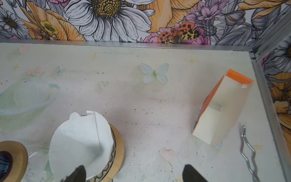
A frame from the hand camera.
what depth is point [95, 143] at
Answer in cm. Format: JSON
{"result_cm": 23.6}
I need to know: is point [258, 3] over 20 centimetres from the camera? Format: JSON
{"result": true}
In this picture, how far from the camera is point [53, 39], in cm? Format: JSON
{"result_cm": 55.2}
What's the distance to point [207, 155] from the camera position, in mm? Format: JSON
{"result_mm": 332}
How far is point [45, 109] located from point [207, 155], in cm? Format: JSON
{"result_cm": 52.7}
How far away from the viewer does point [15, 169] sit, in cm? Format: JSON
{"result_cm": 19.8}
